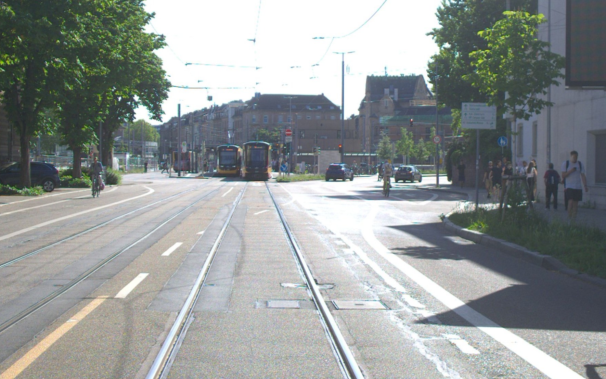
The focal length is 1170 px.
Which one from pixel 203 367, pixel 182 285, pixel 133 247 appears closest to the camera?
pixel 203 367

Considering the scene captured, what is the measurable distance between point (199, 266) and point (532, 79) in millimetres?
12112

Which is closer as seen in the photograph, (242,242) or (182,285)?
(182,285)

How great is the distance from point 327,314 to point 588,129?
1256 inches

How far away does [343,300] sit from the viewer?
13.7m

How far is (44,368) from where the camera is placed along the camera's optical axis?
347 inches

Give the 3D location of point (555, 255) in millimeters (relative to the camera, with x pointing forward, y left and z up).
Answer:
(19532, -4201, -1098)

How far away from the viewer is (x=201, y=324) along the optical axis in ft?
37.2

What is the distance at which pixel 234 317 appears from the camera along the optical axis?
469 inches

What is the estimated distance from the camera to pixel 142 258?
19063 millimetres

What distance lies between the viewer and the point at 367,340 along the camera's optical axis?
1057 cm

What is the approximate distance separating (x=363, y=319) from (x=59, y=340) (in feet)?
10.4

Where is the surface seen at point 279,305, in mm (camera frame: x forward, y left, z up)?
(12974, 258, -1278)

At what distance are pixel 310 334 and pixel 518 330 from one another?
2.16m

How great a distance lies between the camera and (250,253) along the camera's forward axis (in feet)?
66.1

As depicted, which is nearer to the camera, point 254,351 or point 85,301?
point 254,351

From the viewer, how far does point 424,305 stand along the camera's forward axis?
1337 centimetres

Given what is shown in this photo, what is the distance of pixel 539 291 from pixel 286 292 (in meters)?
3.49

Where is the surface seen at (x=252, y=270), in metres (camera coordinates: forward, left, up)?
(17.15, 0.75, -1.18)

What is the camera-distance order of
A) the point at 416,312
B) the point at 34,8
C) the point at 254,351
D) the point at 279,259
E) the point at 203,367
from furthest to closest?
the point at 34,8 > the point at 279,259 > the point at 416,312 > the point at 254,351 > the point at 203,367

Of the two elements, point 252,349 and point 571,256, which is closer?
point 252,349

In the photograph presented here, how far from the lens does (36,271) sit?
16836 millimetres

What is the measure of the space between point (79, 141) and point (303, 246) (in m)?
49.5
